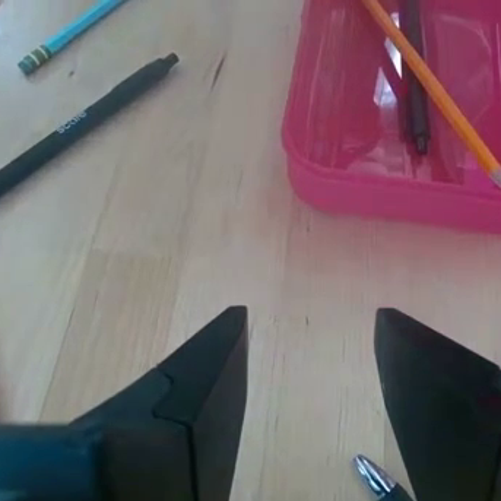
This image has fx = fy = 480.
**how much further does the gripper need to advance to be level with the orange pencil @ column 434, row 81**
About 17.3 centimeters.

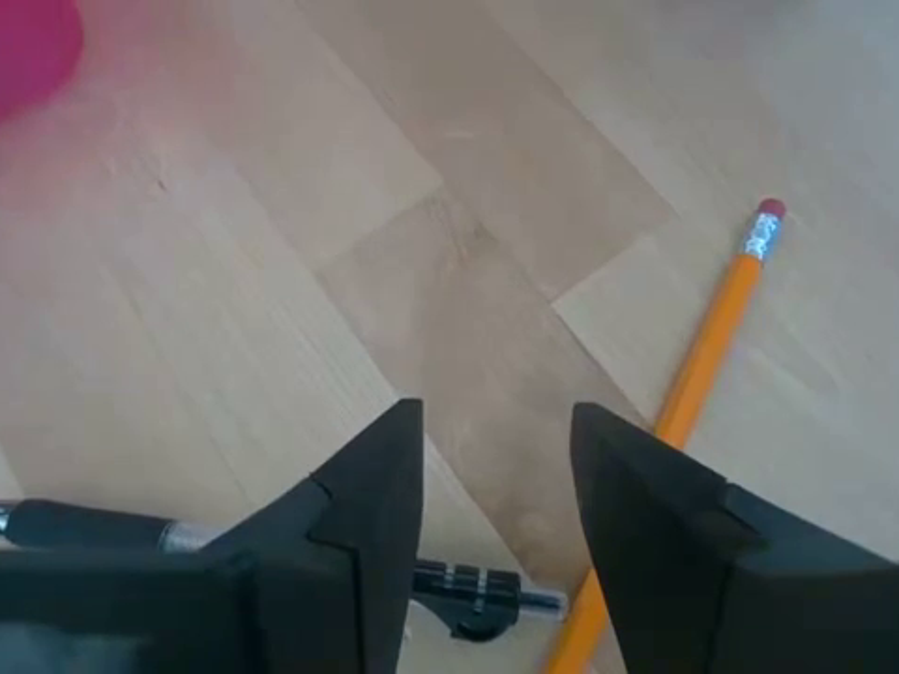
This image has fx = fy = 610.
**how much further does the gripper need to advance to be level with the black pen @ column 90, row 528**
About 2.1 centimeters.

